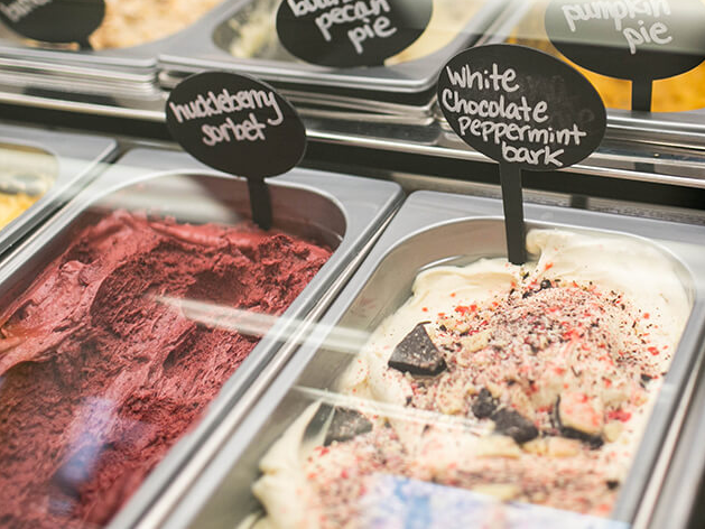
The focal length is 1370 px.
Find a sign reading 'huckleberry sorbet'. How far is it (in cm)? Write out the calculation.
Pixel: (238, 130)
Edge pixels: (181, 82), (286, 170)
Apparent span = √((286 - 181)² + (170 - 82)²) = 137 px
True span ≈ 6.8 cm
Depth = focal length × true span / apparent span = 1370 × 6.8 / 137 = 68.0 cm
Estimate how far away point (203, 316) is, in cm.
66.0
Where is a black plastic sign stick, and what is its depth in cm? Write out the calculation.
Pixel: (520, 118)
Edge pixels: (486, 46), (525, 259)
Apparent span = √((525 - 486)² + (259 - 46)²) = 217 px
True span ≈ 9.8 cm
Depth = focal length × true span / apparent span = 1370 × 9.8 / 217 = 61.9 cm
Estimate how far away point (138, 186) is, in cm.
73.6
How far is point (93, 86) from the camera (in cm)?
77.4
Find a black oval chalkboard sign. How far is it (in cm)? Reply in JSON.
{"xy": [631, 26], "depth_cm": 65.3}
